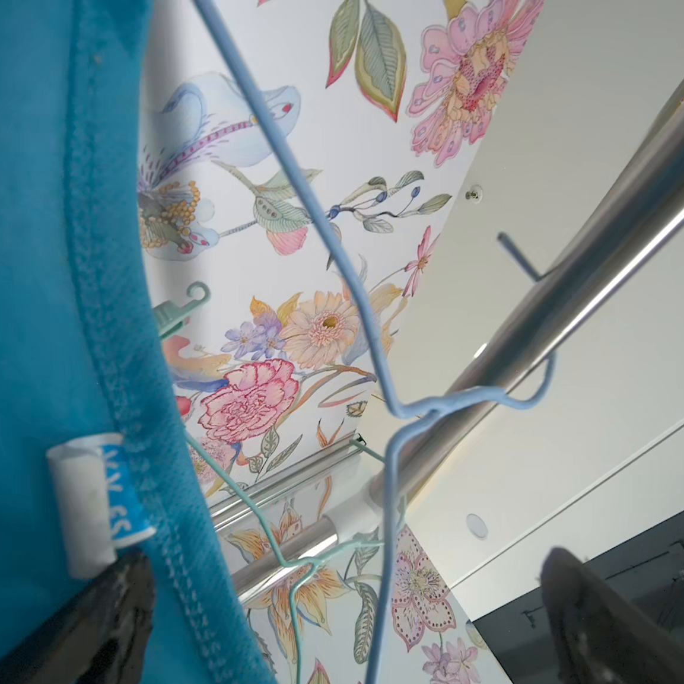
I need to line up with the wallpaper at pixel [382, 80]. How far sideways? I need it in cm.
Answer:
Lining my fingers up with the wallpaper at pixel [382, 80] takes a sideways move of 2.9 centimeters right.
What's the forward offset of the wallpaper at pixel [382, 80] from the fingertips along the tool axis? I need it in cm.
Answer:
Along where the gripper points, the separation between its tips and the wallpaper at pixel [382, 80] is 33.0 centimeters.
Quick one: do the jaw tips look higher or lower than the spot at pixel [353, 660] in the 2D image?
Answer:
The jaw tips are higher in the 2D image.
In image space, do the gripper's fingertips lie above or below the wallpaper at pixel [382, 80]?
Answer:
The gripper's fingertips appear below the wallpaper at pixel [382, 80] in the frame.
